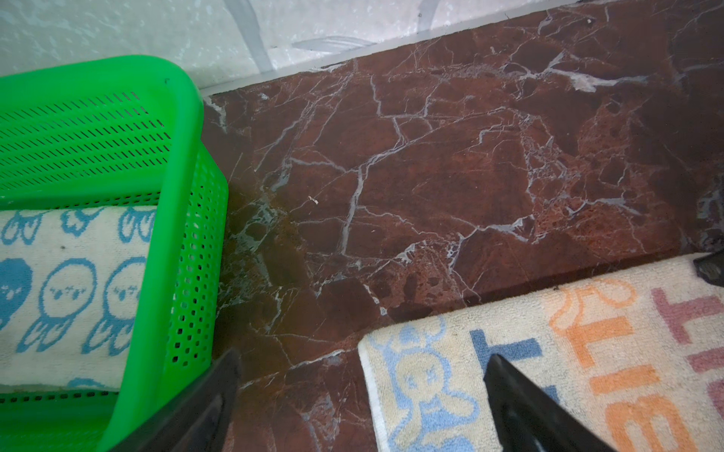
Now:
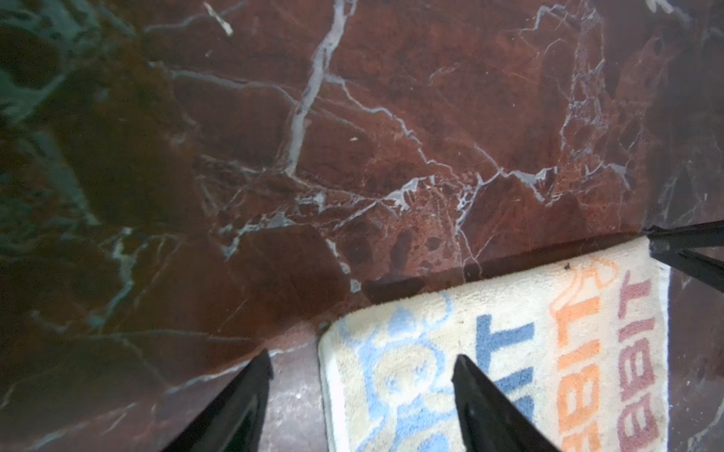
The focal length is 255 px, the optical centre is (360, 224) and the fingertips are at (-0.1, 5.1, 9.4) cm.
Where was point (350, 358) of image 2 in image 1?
[376, 356]
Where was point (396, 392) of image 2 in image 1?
[414, 387]
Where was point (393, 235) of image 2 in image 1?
[403, 279]
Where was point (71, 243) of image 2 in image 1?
[263, 294]
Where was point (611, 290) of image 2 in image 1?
[641, 310]
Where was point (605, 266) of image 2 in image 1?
[609, 284]
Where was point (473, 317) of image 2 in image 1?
[465, 331]
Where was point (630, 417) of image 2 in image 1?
out of view
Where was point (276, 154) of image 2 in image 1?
[336, 246]
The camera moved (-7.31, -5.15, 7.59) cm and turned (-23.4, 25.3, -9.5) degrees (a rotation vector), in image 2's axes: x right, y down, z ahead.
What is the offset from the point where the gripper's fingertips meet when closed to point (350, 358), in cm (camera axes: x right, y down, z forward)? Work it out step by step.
Match in image 1: (376, 356)
Lens distortion: small
Corrected for the turn = (376, 356) rotated by (23.4, -25.3, 9.5) degrees = (249, 238)
Parallax in y = 238 - 358 = -120 px
Pixels from centre = 238 - 224 = 14 px
Depth = (focal length × move down - pixels from centre × move ahead) / parallax = (255 × (-5.15) - 14 × 7.59) / (-120) = (-1313.25 - 106.26) / (-120) = -1419.51 / (-120) = 11.8 cm
Right of the camera ≈ -0.5 cm
Down from the camera ≈ 5.8 cm
From the fingertips = (right, down, depth) - fingertips = (-0.5, 5.8, 11.8) - (-0.1, 5.1, 9.4) = (-0.4, 0.7, 2.4) cm
Would closing now pinch that exact spot? no
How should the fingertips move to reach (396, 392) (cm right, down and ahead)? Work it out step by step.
Match in image 1: (414, 387)
Lens distortion: small
Corrected for the turn = (414, 387) rotated by (23.4, -25.3, 9.5) degrees = (283, 263)
Parallax in y = 263 - 392 = -129 px
Pixels from centre = 263 - 224 = 39 px
Depth = (focal length × move down - pixels from centre × move ahead) / parallax = (255 × (-5.15) - 39 × 7.59) / (-129) = (-1313.25 - 296.01) / (-129) = -1609.26 / (-129) = 12.5 cm
Right of the camera ≈ 1.8 cm
Down from the camera ≈ 7.7 cm
From the fingertips = (right, down, depth) - fingertips = (1.8, 7.7, 12.5) - (-0.1, 5.1, 9.4) = (1.9, 2.6, 3.1) cm
Would closing now pinch that exact spot? no
